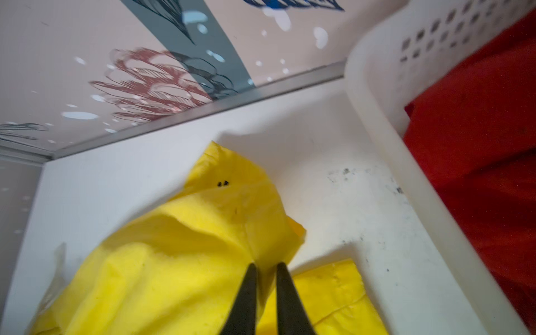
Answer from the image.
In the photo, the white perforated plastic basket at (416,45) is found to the right of the gripper.
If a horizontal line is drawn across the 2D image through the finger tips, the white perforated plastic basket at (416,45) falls above it.
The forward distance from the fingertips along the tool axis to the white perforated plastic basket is 102 mm.
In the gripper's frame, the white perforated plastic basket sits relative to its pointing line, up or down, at 99 mm up.
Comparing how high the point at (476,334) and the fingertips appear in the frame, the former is lower.
